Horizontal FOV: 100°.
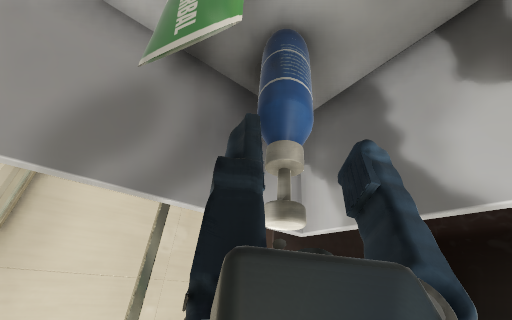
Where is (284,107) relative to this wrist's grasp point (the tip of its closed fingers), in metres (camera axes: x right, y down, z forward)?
(0.021, -0.022, 0.010)

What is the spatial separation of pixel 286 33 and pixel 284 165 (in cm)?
12.7

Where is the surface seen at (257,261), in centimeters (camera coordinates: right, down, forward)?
(0.0, 1.4, 3.0)

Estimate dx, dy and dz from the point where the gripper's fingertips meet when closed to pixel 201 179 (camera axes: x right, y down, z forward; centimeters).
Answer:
(-4.9, 3.4, 4.4)

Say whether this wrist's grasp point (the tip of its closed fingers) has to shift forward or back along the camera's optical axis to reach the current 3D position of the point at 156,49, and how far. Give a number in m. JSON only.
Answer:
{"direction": "back", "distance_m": 0.063}

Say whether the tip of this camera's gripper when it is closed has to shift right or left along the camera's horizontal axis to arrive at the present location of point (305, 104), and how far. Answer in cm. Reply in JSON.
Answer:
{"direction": "right", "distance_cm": 3.8}

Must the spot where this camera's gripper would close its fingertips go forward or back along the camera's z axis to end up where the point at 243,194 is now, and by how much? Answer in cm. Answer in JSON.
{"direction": "back", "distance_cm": 7.1}

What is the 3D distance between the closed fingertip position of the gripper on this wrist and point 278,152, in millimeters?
21

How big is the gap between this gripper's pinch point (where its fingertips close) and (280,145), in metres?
0.021

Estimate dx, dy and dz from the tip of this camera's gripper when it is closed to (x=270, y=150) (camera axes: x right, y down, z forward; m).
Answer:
(0.011, 0.009, 0.013)

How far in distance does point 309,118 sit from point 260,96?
0.045m

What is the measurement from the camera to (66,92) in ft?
0.510

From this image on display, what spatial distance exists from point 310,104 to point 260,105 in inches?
1.57

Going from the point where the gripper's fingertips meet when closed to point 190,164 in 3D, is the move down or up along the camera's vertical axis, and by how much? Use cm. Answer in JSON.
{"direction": "down", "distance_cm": 2.0}

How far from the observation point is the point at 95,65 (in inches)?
6.88

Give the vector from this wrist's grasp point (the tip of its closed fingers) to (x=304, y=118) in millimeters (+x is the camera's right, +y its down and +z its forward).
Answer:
(37, -15, 16)

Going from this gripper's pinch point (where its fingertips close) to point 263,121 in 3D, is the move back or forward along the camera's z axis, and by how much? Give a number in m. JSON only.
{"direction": "forward", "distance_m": 0.022}

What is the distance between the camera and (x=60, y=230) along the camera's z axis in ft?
2.448

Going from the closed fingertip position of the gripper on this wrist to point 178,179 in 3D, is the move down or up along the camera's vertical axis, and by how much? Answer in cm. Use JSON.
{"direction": "down", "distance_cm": 3.3}

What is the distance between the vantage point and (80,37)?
17.6cm
